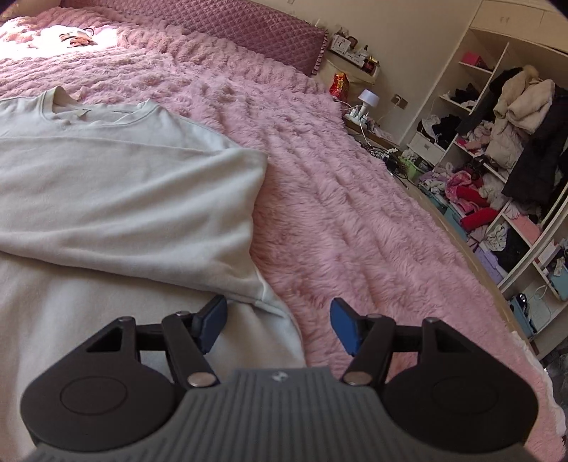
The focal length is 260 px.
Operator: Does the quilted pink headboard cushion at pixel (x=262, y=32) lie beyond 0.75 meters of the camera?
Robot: Yes
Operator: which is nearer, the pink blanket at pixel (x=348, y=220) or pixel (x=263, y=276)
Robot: pixel (x=263, y=276)
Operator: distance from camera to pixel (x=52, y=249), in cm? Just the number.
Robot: 11.7
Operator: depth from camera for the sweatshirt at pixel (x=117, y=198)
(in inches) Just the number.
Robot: 6.8
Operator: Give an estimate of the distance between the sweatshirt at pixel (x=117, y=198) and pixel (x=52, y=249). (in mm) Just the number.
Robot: 69
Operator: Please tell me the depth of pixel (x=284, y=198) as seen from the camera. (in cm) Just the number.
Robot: 29.0
